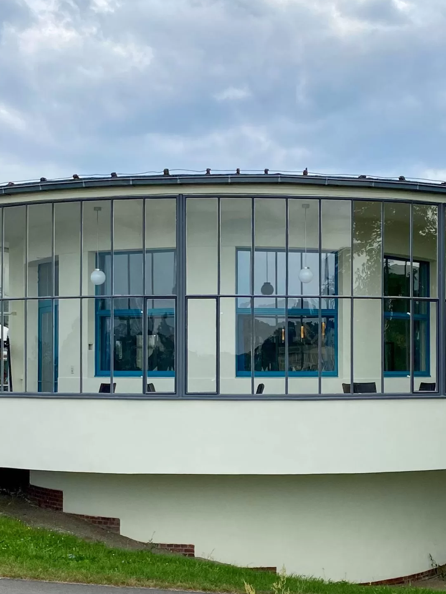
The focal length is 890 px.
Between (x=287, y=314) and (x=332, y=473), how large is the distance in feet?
8.00

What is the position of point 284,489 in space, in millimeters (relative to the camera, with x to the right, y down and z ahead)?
(949, 3000, 13700)

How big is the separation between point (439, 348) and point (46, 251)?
6.76 meters

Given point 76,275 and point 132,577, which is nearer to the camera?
point 132,577

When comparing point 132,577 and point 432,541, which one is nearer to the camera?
point 132,577

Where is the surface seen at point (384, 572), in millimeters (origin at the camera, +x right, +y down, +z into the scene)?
(2622, 4470, 14130)

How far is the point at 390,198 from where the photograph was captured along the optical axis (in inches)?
533

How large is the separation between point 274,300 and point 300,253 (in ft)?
3.27

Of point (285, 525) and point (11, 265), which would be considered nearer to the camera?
point (285, 525)

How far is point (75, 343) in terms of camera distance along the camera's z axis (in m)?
14.8

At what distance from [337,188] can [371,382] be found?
3.27m

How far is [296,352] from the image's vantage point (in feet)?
44.2

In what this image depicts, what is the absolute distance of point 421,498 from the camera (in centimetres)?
1476

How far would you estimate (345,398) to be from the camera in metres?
12.8

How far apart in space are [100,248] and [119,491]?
12.9 ft

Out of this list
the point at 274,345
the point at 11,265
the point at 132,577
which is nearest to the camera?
the point at 132,577

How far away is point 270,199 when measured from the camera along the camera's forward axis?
44.1ft

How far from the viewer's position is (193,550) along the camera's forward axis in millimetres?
13610

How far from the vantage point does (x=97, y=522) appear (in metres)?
14.2

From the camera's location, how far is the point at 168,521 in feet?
45.0

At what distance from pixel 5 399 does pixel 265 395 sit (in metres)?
4.02

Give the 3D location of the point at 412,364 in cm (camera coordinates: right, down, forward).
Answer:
(294, 104, 1369)

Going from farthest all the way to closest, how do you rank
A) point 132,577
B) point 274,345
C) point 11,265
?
point 11,265
point 274,345
point 132,577
